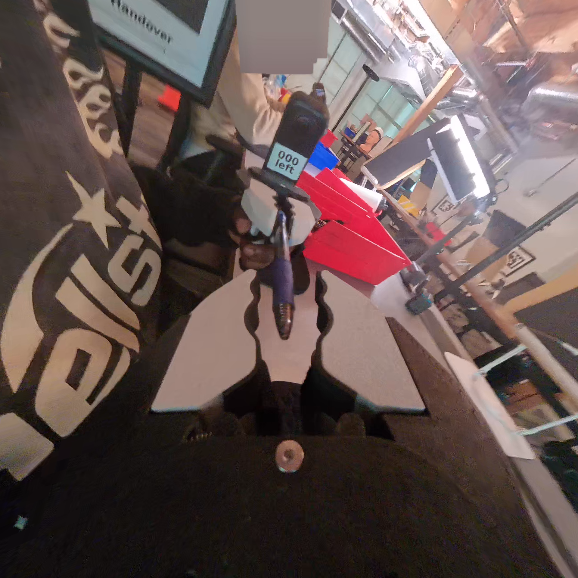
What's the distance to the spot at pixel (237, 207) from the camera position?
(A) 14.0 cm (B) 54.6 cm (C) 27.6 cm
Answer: (C)
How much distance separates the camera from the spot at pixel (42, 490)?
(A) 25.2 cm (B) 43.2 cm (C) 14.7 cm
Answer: (C)
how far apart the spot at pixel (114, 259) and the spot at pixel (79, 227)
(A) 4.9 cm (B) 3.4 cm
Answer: (B)
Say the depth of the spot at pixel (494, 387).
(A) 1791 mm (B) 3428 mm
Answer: (A)
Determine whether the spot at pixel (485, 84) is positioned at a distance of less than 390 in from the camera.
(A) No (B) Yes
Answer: (B)
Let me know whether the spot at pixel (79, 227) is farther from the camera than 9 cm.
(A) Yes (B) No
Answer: (A)
